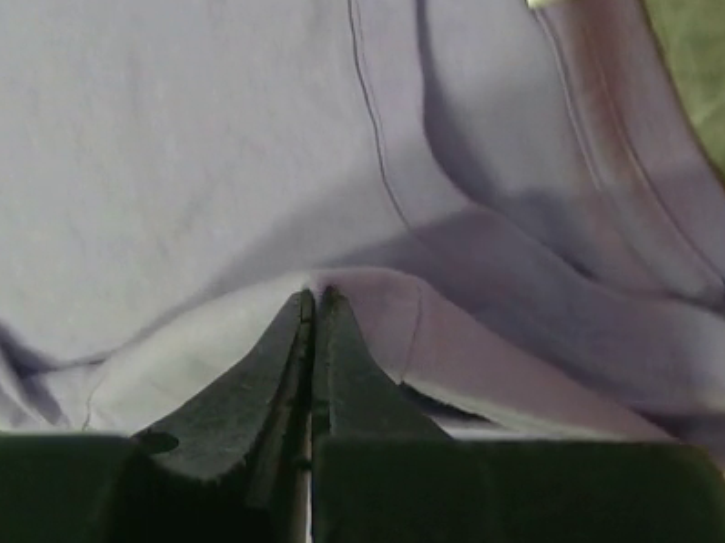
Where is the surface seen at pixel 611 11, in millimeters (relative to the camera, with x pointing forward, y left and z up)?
(171, -60, 63)

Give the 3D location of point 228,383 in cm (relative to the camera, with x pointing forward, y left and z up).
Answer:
(9.7, 1.8, -1.5)

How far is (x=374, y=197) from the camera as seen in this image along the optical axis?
0.22m

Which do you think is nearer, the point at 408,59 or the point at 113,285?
the point at 408,59

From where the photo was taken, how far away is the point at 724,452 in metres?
0.20

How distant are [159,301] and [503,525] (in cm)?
26.7

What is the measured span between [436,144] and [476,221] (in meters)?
0.03

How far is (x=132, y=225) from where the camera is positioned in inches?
10.88

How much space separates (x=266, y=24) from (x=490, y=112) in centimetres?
7.5

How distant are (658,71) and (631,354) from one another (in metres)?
0.08

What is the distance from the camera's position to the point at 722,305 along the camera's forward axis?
0.19 metres

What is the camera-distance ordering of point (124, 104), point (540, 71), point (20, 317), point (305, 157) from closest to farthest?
point (540, 71) → point (305, 157) → point (124, 104) → point (20, 317)

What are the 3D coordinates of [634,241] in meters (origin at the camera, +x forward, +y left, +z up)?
(0.190, -0.072, 0.008)

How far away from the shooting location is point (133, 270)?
286mm

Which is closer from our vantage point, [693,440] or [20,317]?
[693,440]

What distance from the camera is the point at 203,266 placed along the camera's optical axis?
0.27 m

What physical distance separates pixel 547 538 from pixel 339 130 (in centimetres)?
19.5

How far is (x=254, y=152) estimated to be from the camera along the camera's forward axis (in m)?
0.24

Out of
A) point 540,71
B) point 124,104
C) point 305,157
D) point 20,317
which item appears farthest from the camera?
point 20,317

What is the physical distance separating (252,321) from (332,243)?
0.05 m

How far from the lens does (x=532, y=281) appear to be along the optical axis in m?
0.21

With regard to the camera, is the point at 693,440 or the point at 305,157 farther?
the point at 305,157

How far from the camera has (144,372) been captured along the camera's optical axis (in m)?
0.30
